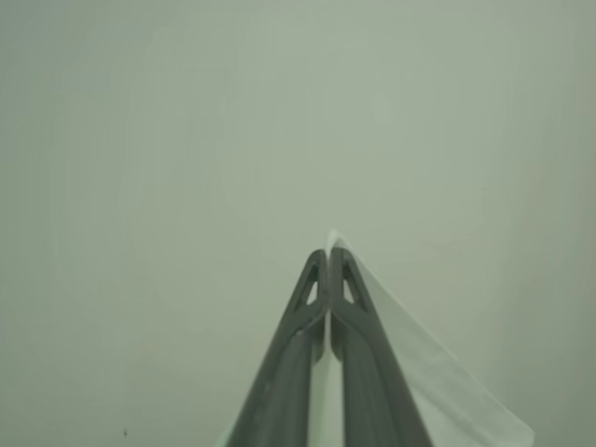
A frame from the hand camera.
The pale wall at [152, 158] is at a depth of 45 cm.
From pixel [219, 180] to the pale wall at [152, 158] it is 8 cm.
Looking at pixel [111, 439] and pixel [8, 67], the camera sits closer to pixel [111, 439].
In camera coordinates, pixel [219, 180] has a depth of 46 cm.
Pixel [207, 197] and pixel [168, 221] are 6 cm apart.
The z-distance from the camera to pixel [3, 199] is 42 cm.
